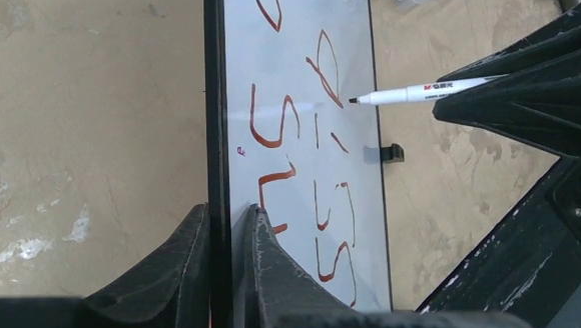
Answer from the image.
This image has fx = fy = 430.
**Question:** Please estimate how far the marker @ (423, 90) lies from point (352, 275). (Unit: inches)
**Answer:** 4.5 inches

**Question:** What's the depth of the marker @ (423, 90) in this frame (inches)?
**Answer:** 9.7 inches

**Question:** please estimate depth for point (65, 209)
(Unit: inches)
**Answer:** 12.5 inches

**Question:** From the camera's point of view, is point (62, 13) or point (223, 212) farther away?
**Answer:** point (62, 13)

**Question:** Report the depth value at point (489, 179). (Unit: inches)
**Answer:** 19.0 inches

**Question:** How far from the camera would you say point (352, 275) is (inches)?
**Answer:** 10.2 inches

**Question:** Please report the distance between the lens and point (205, 225). (Unit: inches)
**Answer:** 4.7 inches

**Question:** Guess how far point (100, 111) is from the lens. (Unit: inches)
**Answer:** 13.1 inches

